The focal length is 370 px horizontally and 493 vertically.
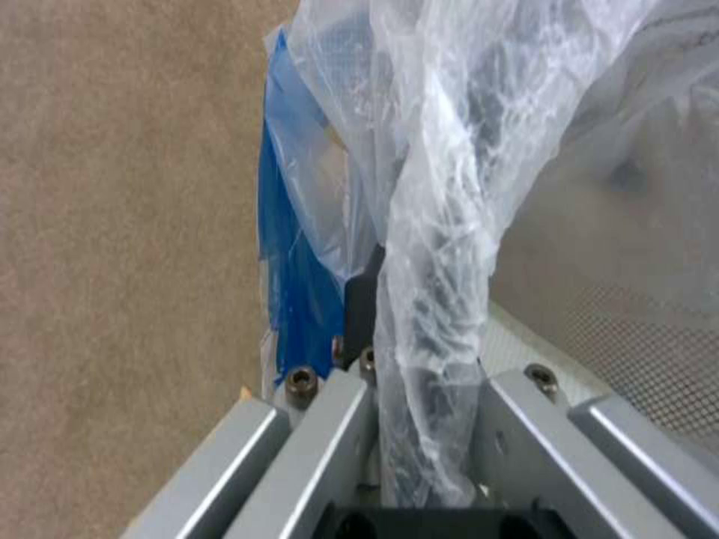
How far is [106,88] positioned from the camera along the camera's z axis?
0.452m

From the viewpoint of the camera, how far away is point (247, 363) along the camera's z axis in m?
0.470

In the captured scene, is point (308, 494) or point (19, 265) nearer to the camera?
point (308, 494)

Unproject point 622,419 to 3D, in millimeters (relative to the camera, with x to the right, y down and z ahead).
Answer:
(56, 24, 77)

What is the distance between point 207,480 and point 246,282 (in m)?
0.436

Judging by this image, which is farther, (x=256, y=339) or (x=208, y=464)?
(x=256, y=339)

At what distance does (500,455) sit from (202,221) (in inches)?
18.57

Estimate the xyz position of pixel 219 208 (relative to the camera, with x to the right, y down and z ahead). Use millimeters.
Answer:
(-187, -64, 493)

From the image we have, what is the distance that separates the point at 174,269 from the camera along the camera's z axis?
46.5 cm

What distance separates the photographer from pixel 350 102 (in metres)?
0.139

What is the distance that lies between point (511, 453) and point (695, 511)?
3.1 centimetres

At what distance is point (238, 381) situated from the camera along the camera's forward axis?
46.3 centimetres

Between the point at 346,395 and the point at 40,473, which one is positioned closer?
the point at 346,395

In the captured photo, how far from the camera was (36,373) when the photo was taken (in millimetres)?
406

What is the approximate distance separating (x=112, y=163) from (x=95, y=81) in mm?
75

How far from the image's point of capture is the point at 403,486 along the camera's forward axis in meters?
0.091

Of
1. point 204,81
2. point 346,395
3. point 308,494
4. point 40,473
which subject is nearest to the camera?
point 308,494

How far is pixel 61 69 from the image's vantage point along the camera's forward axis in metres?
0.431

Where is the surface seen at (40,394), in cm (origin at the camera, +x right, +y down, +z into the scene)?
(-35.7, 10.3, 40.4)

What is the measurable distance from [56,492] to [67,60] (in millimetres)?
375

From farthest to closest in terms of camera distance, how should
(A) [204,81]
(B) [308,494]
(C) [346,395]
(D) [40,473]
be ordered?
(A) [204,81] → (D) [40,473] → (C) [346,395] → (B) [308,494]

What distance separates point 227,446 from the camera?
0.075 meters

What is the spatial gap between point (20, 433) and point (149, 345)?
140 millimetres
